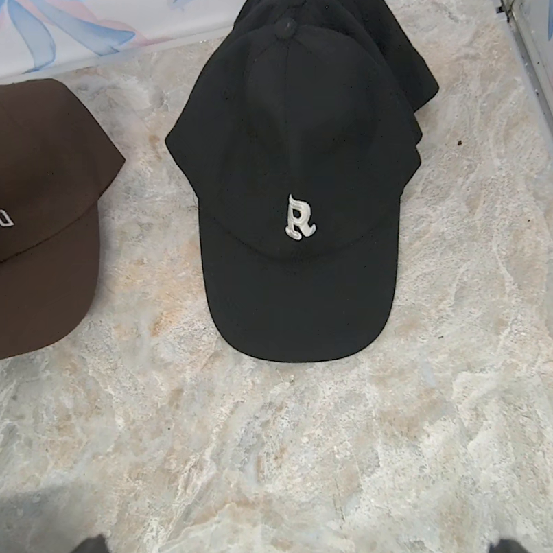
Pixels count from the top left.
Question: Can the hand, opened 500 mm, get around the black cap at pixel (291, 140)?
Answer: Yes

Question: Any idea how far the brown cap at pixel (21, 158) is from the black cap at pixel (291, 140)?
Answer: 235 mm

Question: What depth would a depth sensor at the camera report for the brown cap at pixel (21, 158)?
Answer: 386 mm

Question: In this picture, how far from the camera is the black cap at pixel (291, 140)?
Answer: 323 mm

